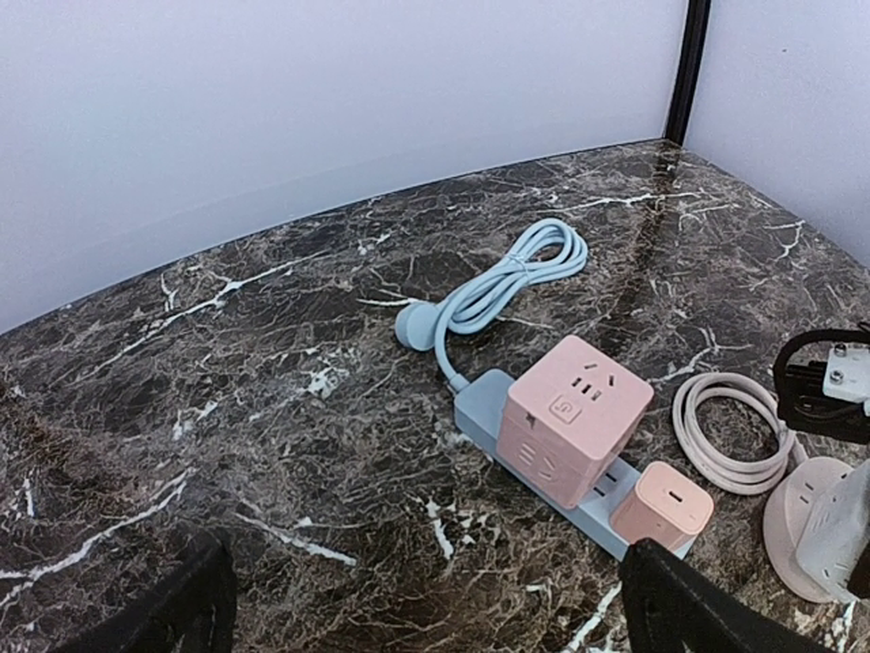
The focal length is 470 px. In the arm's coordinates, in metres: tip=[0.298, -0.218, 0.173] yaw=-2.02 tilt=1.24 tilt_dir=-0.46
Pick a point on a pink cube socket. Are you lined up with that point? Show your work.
Pink cube socket: at (575, 408)
Where the gripper would land, going straight down: below the image
Error right in the image: about 0.069 m
Error up in the image: about 0.100 m
Image right, in the arm's axes = (cos(yaw), sin(yaw)) = (cos(-2.02), sin(-2.02)) = (-0.434, -0.901)
Image up, in the arm's axes = (-sin(yaw), cos(yaw)) = (0.901, -0.434)
Move = error right * image right + error up * image up = 0.069 * (-0.434, -0.901) + 0.100 * (0.901, -0.434) = (0.060, -0.106) m
New position = tip + move = (0.298, -0.218) + (0.060, -0.106) = (0.358, -0.324) m
Length of the move = sqrt(0.060^2 + (-0.106)^2) = 0.122 m
Lined up (within 0.02 m)? 0.122 >= 0.02, so no
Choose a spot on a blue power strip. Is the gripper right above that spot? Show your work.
Blue power strip: at (479, 404)
Where the gripper would land, going straight down: below the image
Error right in the image: about 0.031 m
Error up in the image: about 0.150 m
Image right, in the arm's axes = (cos(yaw), sin(yaw)) = (cos(-2.02), sin(-2.02)) = (-0.434, -0.901)
Image up, in the arm's axes = (-sin(yaw), cos(yaw)) = (0.901, -0.434)
Move = error right * image right + error up * image up = 0.031 * (-0.434, -0.901) + 0.150 * (0.901, -0.434) = (0.122, -0.093) m
New position = tip + move = (0.298, -0.218) + (0.122, -0.093) = (0.420, -0.311) m
Length of the move = sqrt(0.122^2 + (-0.093)^2) = 0.153 m
Lined up (within 0.02 m)? 0.153 >= 0.02, so no
